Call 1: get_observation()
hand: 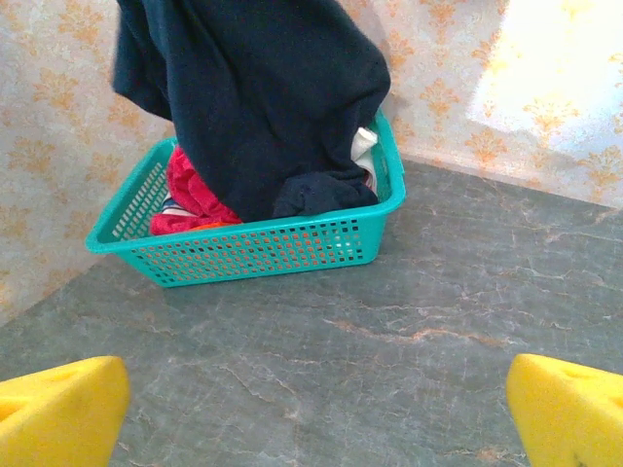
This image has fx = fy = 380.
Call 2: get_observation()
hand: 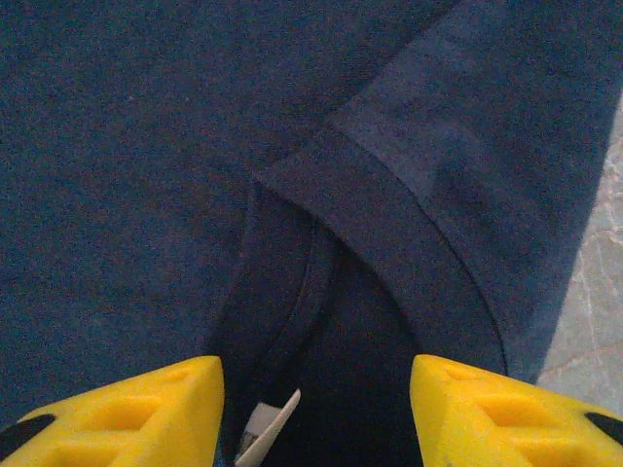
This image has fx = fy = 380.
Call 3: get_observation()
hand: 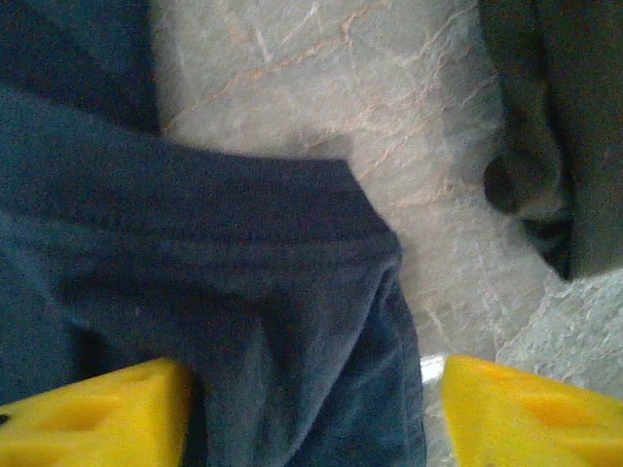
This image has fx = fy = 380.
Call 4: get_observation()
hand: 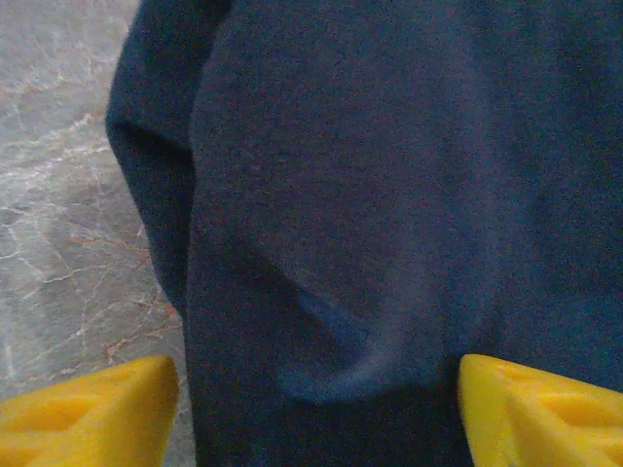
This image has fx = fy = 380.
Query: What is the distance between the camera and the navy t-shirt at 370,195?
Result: Approximately 0.095 m
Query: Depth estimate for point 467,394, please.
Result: Approximately 0.089 m
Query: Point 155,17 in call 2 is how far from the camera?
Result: Approximately 0.114 m
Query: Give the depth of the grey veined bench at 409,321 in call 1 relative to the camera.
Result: Approximately 0.382 m
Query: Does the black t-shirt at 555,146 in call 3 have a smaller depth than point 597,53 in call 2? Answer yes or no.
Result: Yes
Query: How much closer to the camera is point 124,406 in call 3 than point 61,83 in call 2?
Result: 0.049 m
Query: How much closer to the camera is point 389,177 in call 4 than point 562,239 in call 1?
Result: 0.329 m
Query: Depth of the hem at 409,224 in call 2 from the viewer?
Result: Approximately 0.106 m
